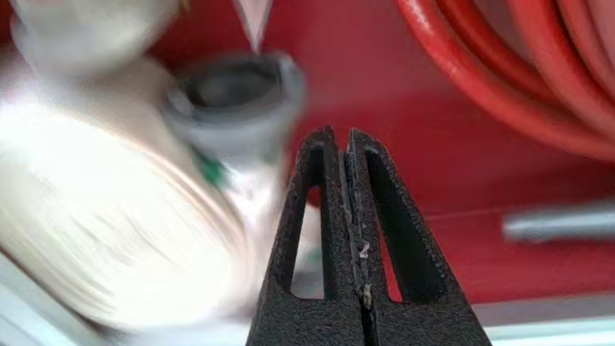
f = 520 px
1. Need the closer of pixel (103, 202) and pixel (596, 54) to the camera.
pixel (596, 54)
2. Checking: how far is pixel (596, 54) from pixel (48, 137)? Answer in cm. Round it.
33
3. Please tell me the depth of pixel (48, 137) as seen from the camera. Answer in cm. Round it.
34
4. Give the depth of pixel (510, 92) relative to the camera. Answer in cm. Round it.
31
5. Between pixel (21, 98) and pixel (529, 70), what's the distance? Answer in cm. Round it.
32
